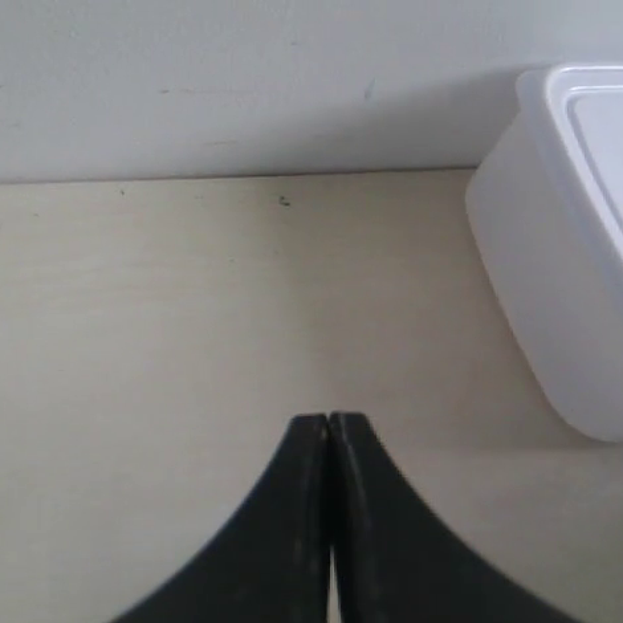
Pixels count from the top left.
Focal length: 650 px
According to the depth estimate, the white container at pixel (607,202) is 217 millimetres from the camera.
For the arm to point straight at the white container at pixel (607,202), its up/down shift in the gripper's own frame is 23 millimetres up.
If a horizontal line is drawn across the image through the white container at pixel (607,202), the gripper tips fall below it.
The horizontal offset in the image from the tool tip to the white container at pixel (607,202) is 93 millimetres right.
